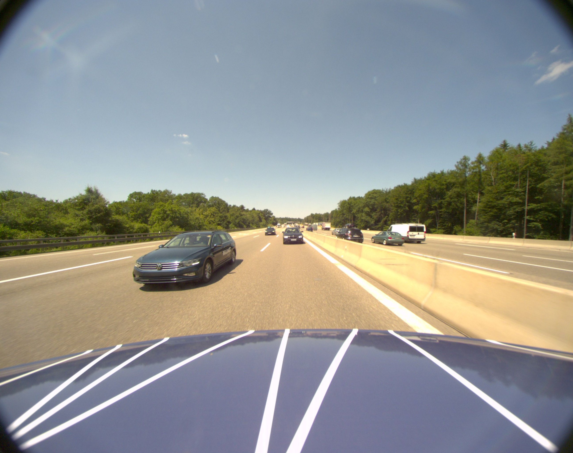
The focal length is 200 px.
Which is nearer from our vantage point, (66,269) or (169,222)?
(66,269)

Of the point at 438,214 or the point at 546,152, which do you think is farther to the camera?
the point at 438,214

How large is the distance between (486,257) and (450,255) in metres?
1.85

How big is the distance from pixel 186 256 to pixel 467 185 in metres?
76.6

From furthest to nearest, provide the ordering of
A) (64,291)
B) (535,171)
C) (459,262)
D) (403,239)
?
1. (535,171)
2. (403,239)
3. (459,262)
4. (64,291)

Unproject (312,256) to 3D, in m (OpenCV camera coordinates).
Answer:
(1.30, 1.46, 10.45)

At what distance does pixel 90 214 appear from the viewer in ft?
85.1

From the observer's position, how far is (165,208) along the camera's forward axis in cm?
4581

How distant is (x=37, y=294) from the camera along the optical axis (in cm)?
552

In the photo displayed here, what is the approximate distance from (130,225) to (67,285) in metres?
29.4

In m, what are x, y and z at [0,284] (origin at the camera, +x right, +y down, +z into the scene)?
(-9.51, 1.85, 6.67)

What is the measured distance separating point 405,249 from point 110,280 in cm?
1846

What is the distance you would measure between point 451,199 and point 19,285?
274ft

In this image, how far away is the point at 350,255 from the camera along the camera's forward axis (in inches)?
319

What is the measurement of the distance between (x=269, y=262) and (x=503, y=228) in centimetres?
6224

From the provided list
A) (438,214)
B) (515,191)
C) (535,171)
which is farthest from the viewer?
(438,214)

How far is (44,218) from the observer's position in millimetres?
21313

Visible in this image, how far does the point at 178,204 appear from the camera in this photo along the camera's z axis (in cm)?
4948

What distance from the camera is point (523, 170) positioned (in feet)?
163

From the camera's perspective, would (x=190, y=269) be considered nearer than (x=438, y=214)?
Yes

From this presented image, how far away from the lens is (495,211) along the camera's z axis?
46272 millimetres

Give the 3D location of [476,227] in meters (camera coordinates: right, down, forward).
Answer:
(47.94, -0.21, 50.98)

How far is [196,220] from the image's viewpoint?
53.5 metres
